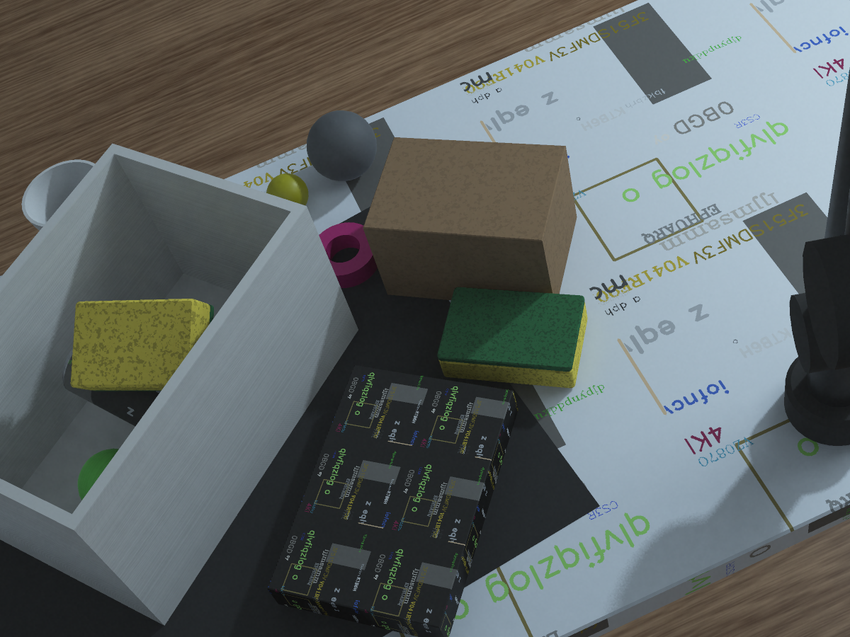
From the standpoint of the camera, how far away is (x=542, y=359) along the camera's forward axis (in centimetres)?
102.4

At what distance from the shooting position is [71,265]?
105.5cm

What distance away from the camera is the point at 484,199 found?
3.439ft

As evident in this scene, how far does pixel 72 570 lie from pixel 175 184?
0.321 metres

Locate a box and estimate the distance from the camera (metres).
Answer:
[471, 217], 1.040 metres

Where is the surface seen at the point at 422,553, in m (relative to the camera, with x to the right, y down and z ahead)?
(-0.002, 0.175, 0.946)

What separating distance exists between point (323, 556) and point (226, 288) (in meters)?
0.312

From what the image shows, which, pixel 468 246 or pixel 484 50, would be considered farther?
pixel 484 50

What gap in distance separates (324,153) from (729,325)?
401 millimetres

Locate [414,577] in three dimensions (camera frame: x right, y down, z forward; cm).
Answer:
(-0.8, 19.1, 93.7)

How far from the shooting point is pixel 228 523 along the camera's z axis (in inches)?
40.39

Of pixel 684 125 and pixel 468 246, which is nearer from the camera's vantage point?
pixel 468 246

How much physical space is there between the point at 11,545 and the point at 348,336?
331 millimetres

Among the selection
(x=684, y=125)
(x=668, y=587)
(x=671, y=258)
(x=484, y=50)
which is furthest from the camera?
(x=484, y=50)

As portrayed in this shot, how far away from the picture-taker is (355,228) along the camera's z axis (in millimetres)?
1161

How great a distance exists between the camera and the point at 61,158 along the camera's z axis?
2.329 m

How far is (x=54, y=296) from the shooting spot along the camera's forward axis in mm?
1050

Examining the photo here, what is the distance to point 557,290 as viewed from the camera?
1089mm
